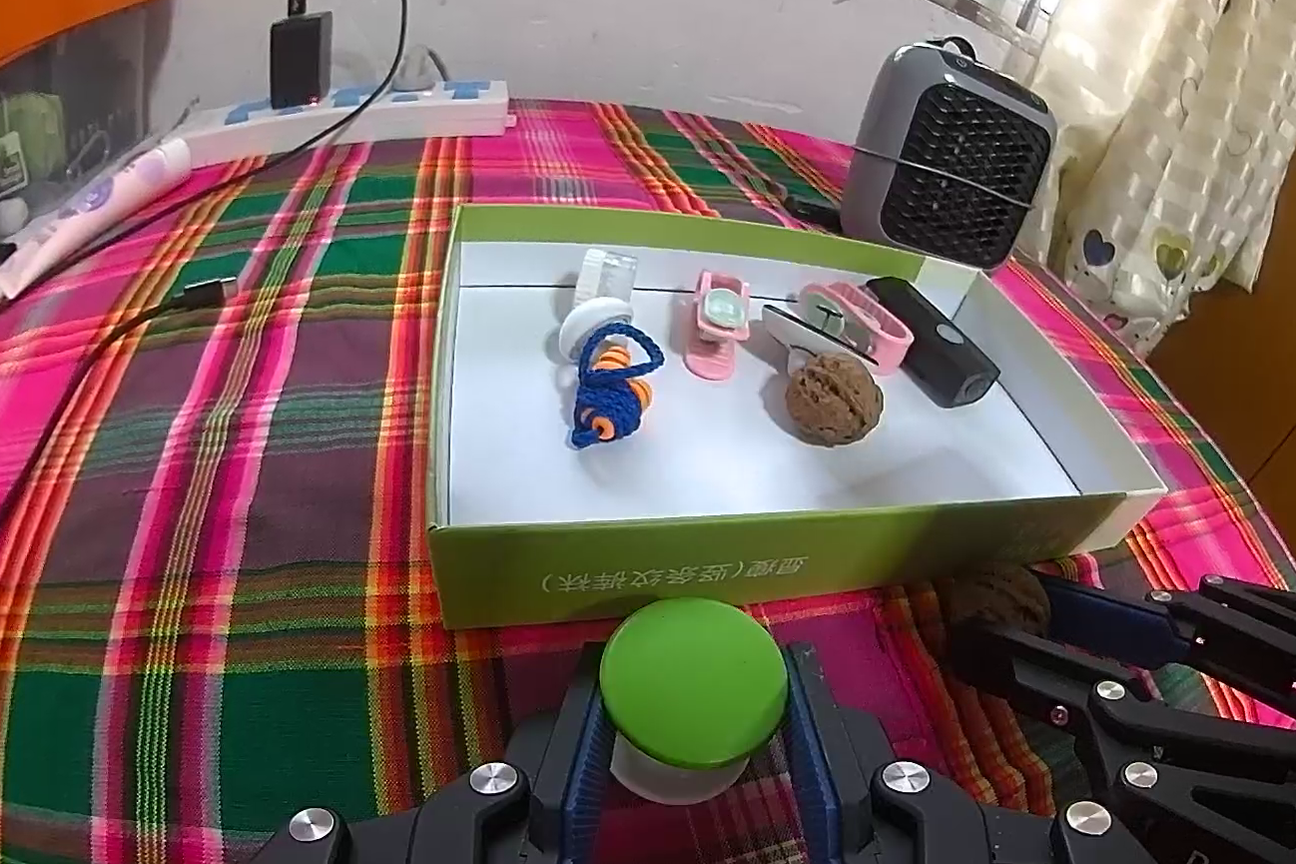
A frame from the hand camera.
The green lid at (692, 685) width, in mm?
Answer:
approximately 33 millimeters
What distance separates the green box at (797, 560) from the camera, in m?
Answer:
approximately 0.14 meters
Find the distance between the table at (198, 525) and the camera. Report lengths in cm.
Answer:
approximately 12 centimeters
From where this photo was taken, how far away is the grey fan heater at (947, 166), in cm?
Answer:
approximately 27 centimeters
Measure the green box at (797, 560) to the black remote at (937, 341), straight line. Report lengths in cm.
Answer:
approximately 14 centimeters
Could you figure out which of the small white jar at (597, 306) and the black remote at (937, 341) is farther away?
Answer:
the black remote
